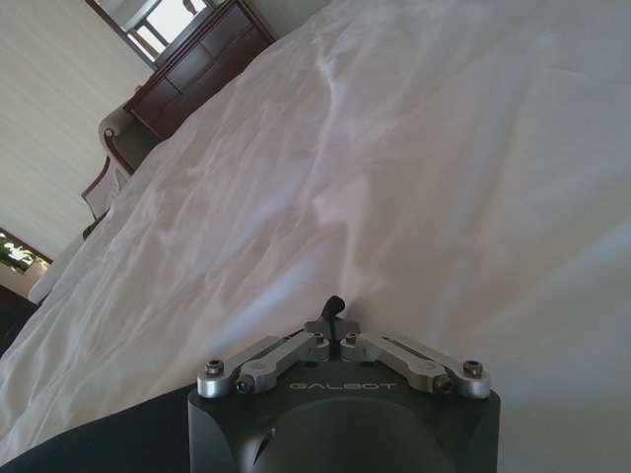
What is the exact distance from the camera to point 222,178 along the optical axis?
531 millimetres

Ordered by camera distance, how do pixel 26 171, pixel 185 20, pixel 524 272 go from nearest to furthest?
pixel 524 272 → pixel 185 20 → pixel 26 171

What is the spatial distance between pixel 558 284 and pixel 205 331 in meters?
0.239

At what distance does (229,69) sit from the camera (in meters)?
2.670

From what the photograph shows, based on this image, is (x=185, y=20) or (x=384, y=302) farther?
(x=185, y=20)

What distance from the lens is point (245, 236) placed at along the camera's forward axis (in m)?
0.394

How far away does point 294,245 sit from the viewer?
29.8 cm

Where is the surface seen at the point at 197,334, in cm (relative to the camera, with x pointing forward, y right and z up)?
(30.4, -9.0, -7.5)

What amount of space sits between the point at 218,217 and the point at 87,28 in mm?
3294

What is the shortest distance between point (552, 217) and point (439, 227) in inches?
2.17

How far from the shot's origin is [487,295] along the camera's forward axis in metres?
0.168

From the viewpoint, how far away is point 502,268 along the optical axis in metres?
0.171

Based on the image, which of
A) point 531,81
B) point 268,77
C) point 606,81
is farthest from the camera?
point 268,77

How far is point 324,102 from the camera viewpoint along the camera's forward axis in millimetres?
482

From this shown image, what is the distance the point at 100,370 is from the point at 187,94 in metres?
2.738

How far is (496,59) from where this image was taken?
0.814ft

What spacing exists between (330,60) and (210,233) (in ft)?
1.128

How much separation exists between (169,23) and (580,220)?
137.24 inches

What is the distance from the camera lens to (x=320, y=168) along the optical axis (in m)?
0.379

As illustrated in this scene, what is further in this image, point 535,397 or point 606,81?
point 606,81

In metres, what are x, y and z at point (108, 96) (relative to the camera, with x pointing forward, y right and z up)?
(3.166, -1.673, 1.191)

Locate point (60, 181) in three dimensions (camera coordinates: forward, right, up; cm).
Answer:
(353.9, -231.7, 53.8)

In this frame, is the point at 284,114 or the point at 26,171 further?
the point at 26,171
